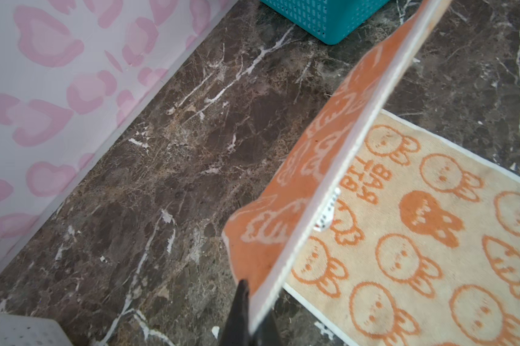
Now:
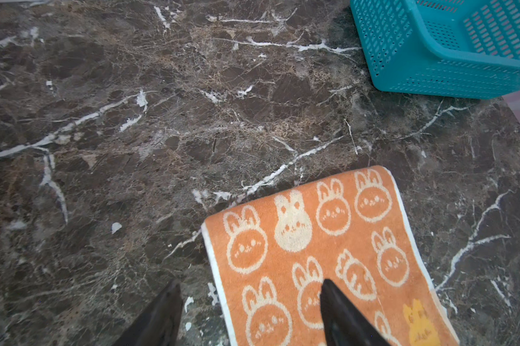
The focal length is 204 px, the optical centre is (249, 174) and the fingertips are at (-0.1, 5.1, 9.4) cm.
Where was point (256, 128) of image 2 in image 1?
[261, 165]
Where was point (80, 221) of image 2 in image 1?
[188, 345]
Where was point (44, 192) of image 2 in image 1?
[151, 343]
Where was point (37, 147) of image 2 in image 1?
[125, 312]
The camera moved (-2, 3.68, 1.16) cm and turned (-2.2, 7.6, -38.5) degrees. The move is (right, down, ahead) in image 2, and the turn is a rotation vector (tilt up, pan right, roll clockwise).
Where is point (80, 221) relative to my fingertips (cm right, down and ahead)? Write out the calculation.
Match in image 1: (188, 345)
Lens distortion: small, but non-square pixels can throw off triangulation
Estimated depth ≈ 20.0 cm
Right of the camera ≈ -16.5 cm
Down from the camera ≈ 4.3 cm
Offset = (right, down, depth) − fingertips = (-16.5, 4.3, 20.0) − (-0.1, 5.1, 9.4) = (-16.4, -0.8, 10.6) cm
Between the fingers? no
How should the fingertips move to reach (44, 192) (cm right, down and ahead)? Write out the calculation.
Match in image 1: (151, 343)
Lens distortion: small, but non-square pixels can throw off triangulation
Estimated depth ≈ 20.0 cm
Right of the camera = (x − centre x) × depth / focal length = (44 − 249) × 20.0 / 204 = -20.1 cm
Down from the camera = (y − centre y) × depth / focal length = (192 − 174) × 20.0 / 204 = 1.8 cm
Offset = (right, down, depth) − fingertips = (-20.1, 1.8, 20.0) − (-0.1, 5.1, 9.4) = (-20.0, -3.3, 10.6) cm
Between the fingers? no
